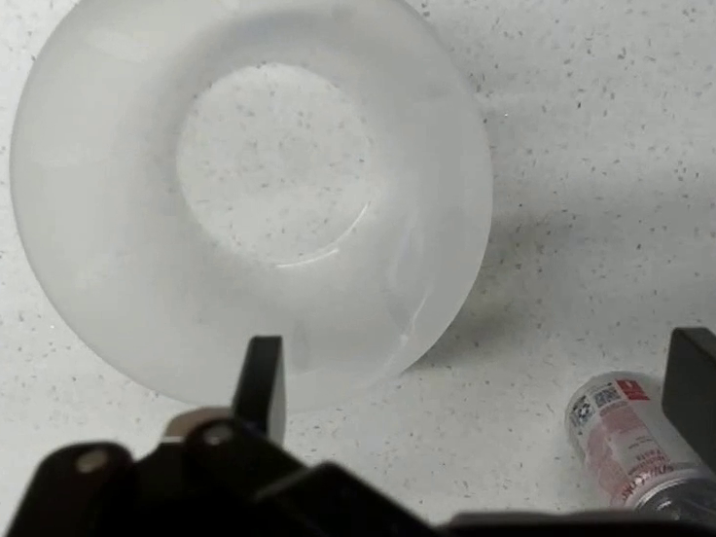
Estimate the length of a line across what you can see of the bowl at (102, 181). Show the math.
Real size ≈ 19.4 cm
Edge pixels: (9, 158), (491, 187)
Size in the image = sqrt((491 - 9)^2 + (187 - 158)^2) = 483 px
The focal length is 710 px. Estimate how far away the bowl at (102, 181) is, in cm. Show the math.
Distance = focal length * real size / size in the image = 710 * 19.4 / 483 = 28.5 cm
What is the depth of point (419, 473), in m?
0.432
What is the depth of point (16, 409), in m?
0.421
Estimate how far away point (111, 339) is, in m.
0.305
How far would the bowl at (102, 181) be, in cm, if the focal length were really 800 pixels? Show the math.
Distance = focal length * real size / size in the image = 800 * 19.4 / 483 = 32.1 cm
